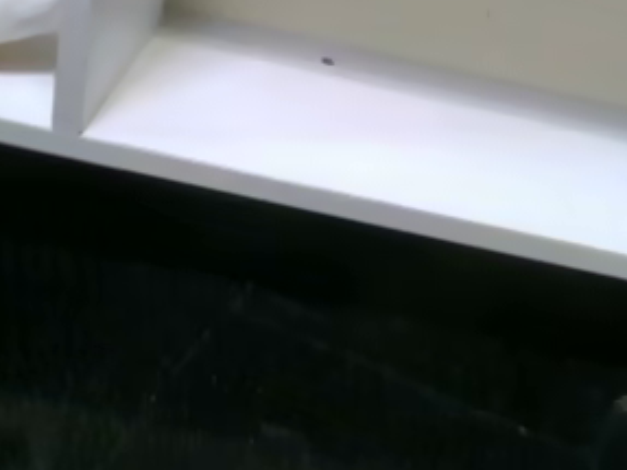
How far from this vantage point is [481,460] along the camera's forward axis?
0.333m

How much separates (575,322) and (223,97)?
249 mm

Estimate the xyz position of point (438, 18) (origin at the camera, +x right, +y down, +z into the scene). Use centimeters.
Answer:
(8.2, -14.3, 47.1)

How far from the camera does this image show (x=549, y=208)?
1.139 ft

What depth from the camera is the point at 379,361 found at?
1.216 ft

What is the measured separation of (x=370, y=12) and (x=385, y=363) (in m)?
0.233

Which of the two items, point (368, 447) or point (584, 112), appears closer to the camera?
point (368, 447)

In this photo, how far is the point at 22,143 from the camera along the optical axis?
0.300 metres

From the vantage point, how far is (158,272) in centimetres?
38.8

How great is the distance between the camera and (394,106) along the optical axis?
41.5cm

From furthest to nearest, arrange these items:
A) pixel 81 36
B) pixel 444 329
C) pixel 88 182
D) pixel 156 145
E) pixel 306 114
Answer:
pixel 88 182 > pixel 444 329 > pixel 306 114 > pixel 156 145 > pixel 81 36

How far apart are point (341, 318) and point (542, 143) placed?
0.153 meters

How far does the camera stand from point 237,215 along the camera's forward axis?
1.489 ft

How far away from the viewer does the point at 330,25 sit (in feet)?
1.549

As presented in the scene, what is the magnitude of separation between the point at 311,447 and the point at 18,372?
131 mm

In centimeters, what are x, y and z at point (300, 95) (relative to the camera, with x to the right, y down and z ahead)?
(-0.8, -7.8, 39.6)

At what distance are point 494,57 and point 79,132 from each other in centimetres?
29.8

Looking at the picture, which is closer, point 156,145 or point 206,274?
point 156,145

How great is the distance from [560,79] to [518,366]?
8.26 inches

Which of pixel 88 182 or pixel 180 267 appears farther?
pixel 88 182

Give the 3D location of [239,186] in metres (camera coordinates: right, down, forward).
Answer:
(-0.033, -0.021, 0.312)

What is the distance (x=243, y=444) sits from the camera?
12.06 inches

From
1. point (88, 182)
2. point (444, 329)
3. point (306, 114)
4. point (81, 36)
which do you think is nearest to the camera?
point (81, 36)
